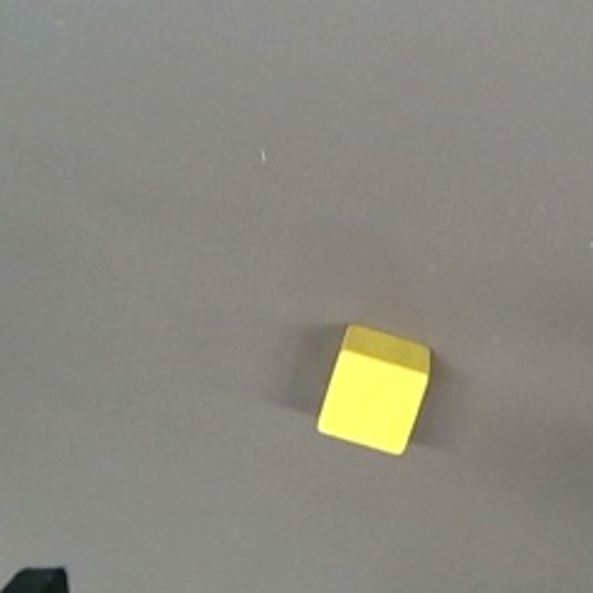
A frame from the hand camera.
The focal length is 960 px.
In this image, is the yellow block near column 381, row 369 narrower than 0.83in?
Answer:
no
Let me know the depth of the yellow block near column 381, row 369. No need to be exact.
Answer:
52cm
